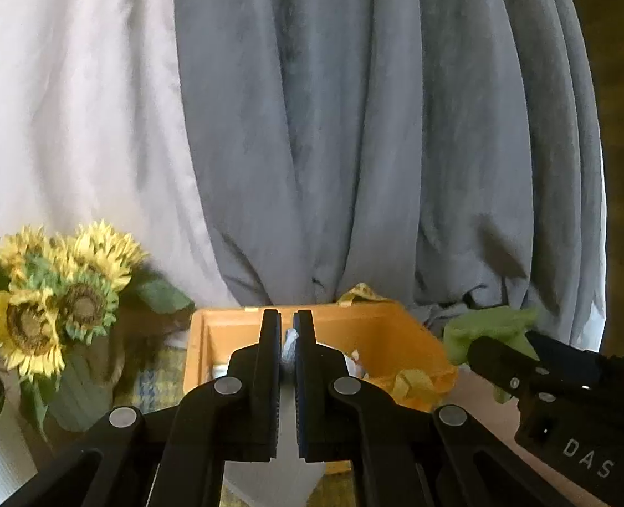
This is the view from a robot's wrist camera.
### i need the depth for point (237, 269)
554 millimeters.

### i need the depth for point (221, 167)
444 millimeters.

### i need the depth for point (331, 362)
95 millimeters.

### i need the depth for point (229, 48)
381 millimeters.

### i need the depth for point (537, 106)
407 millimeters.

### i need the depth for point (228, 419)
71 millimeters.

